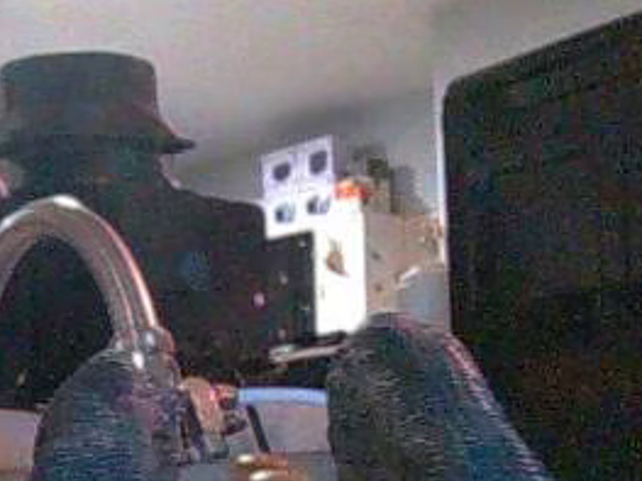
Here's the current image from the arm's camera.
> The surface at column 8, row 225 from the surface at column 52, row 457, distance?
Approximately 0.378 metres.
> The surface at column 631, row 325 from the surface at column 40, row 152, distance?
Approximately 0.420 metres.
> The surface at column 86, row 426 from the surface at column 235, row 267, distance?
Approximately 0.648 metres.
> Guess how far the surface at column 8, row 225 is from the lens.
Approximately 0.434 metres.
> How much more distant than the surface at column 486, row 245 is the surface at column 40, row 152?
Approximately 0.102 metres.
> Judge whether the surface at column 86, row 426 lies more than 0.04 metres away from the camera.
Yes.
